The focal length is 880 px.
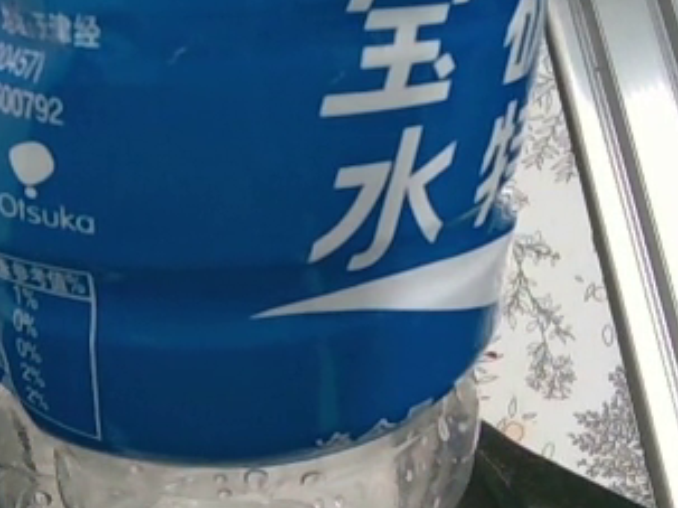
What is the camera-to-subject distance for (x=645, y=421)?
345 mm

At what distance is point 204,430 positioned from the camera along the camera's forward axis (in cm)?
6.7

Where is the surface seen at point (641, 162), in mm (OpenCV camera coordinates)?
(119, -37, 374)

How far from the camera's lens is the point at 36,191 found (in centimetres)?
5.8

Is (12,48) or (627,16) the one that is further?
(627,16)

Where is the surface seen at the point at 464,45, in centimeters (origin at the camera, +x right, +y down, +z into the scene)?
(0.8, -1.4, 6.1)

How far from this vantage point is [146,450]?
68 mm

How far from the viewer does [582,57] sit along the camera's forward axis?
39.0 cm

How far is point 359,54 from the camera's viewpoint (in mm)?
56

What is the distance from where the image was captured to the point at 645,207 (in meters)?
0.37

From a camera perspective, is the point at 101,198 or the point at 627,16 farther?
the point at 627,16

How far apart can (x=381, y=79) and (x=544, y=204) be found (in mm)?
325

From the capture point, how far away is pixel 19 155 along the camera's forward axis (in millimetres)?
57

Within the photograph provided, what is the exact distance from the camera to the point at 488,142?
0.223 feet

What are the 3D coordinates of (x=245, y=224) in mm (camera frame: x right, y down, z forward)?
(-6, -2, 59)

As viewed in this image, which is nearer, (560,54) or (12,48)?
(12,48)

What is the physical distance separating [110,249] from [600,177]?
338mm

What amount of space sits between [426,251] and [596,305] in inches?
12.04

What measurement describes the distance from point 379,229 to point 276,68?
0.01m

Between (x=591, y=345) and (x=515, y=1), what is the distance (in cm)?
30.8
